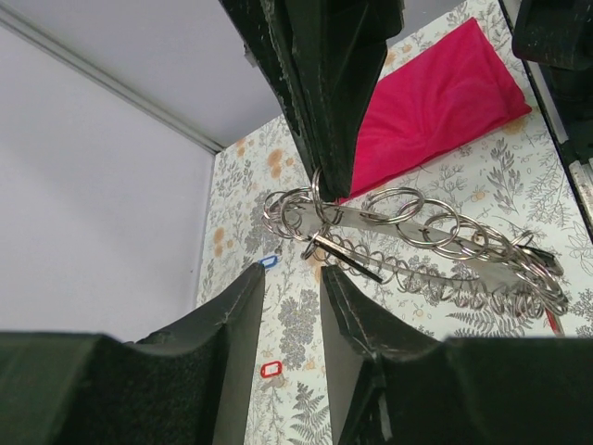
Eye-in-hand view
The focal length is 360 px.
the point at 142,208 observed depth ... 80.2 cm.
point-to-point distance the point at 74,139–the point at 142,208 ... 18.8 cm.
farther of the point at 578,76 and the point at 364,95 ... The point at 578,76.
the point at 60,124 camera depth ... 70.8 cm.
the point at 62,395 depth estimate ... 3.0 cm.
